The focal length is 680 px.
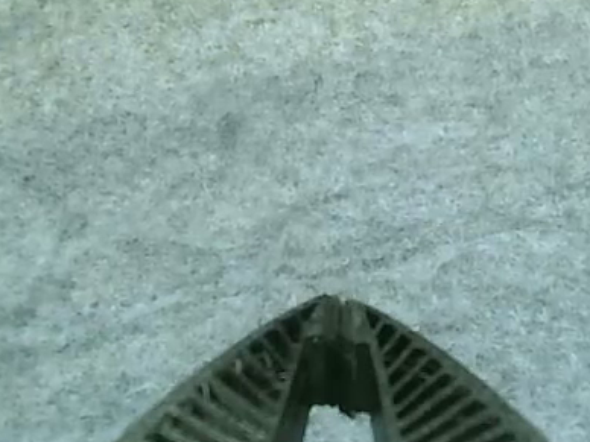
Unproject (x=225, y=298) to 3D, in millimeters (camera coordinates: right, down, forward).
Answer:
(-18, 20, 187)

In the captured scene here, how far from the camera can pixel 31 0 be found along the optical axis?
9.26 inches

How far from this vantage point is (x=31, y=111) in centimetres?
21.8

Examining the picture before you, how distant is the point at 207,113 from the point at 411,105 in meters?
0.061

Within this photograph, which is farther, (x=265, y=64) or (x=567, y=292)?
(x=265, y=64)

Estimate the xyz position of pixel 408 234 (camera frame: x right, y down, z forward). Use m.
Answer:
(0.031, 0.004, 0.185)

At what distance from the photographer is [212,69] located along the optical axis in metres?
0.214

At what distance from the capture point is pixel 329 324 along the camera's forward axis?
0.118 m

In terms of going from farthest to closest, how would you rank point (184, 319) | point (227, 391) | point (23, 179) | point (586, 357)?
point (23, 179), point (184, 319), point (586, 357), point (227, 391)

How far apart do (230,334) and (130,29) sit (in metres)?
0.106

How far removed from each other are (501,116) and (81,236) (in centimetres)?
12.3

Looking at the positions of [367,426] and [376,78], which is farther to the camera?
[376,78]

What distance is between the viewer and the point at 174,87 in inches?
8.41

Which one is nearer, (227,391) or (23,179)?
(227,391)

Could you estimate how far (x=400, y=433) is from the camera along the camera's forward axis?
0.299 ft

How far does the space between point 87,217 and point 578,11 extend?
0.521 ft

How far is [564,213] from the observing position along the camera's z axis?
18.0 centimetres

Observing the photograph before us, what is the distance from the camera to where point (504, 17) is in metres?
0.206

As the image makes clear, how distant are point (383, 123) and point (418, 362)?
107 millimetres

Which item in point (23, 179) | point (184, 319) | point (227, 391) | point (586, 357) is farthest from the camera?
point (23, 179)

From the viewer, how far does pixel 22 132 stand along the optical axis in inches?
8.50

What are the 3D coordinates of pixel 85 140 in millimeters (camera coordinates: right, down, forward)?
(-61, -24, 211)

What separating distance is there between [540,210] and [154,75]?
0.402 feet
